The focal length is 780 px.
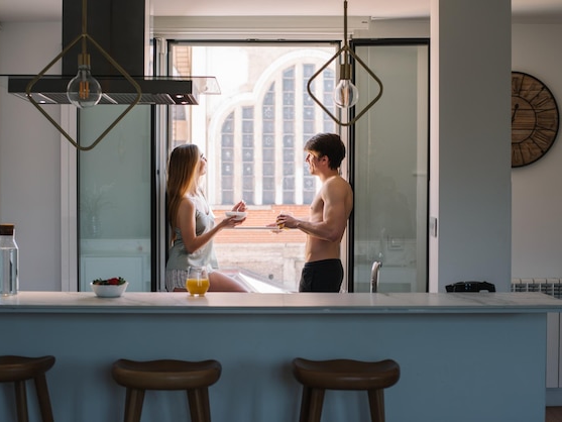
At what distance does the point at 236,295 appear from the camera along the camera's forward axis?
11.1 feet

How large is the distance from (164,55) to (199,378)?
10.5ft

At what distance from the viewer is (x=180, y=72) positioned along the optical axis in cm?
1116

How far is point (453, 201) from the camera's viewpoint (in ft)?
13.7

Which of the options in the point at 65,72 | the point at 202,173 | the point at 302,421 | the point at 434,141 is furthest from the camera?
the point at 202,173

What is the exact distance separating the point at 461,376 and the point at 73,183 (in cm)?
312

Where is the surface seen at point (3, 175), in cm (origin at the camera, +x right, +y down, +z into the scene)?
(-189, -24, 529)

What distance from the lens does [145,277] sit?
534 centimetres

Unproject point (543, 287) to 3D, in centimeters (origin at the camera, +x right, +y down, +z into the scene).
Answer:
(179, 52, 530)

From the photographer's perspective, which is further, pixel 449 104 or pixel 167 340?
pixel 449 104

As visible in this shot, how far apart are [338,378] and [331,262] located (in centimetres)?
188

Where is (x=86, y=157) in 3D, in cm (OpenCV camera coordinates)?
(-134, -37, 537)

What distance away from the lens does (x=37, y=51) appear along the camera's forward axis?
17.4ft

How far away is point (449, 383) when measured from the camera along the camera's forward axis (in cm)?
323

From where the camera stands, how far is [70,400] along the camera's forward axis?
321cm

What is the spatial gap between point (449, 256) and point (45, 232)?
274 cm

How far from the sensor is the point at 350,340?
321 cm

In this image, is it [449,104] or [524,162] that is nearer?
[449,104]

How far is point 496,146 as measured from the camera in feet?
13.8

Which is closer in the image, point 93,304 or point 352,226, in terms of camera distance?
point 93,304

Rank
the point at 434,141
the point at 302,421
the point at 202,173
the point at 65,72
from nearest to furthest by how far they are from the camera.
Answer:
the point at 302,421 → the point at 65,72 → the point at 434,141 → the point at 202,173

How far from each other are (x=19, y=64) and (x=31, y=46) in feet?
0.47

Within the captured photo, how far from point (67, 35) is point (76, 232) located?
197 cm
